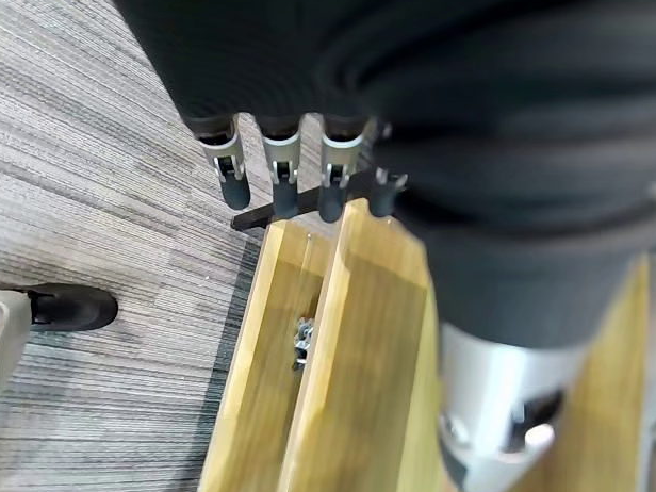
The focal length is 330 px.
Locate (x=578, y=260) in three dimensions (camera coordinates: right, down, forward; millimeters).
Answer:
(38, 2, 49)

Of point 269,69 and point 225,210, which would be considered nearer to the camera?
point 269,69

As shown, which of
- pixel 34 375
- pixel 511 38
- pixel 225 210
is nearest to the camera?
pixel 511 38

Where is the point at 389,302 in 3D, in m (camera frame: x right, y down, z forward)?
(0.081, 0.076, 0.430)

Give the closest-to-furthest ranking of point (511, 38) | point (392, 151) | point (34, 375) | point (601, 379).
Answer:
1. point (511, 38)
2. point (392, 151)
3. point (601, 379)
4. point (34, 375)

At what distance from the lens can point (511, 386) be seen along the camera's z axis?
0.06 m

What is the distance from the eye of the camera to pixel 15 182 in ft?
1.46

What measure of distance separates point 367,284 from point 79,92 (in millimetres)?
495

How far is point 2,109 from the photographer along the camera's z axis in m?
0.45

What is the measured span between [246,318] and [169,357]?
0.15 meters

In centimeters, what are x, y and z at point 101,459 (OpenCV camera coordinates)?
(-33.0, 31.2, 46.8)

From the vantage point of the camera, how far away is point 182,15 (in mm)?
53

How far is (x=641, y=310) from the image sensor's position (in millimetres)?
322

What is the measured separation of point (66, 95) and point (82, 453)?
0.51m

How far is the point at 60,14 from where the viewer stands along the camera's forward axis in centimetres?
49.1

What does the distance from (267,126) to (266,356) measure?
0.45 meters

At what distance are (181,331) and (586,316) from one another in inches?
22.83

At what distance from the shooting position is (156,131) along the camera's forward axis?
54.9 centimetres

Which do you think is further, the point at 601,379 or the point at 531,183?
the point at 601,379

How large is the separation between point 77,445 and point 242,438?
22.7cm

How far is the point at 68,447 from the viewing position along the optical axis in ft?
1.47

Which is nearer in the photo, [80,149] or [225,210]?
[80,149]

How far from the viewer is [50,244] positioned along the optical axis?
46.0 cm
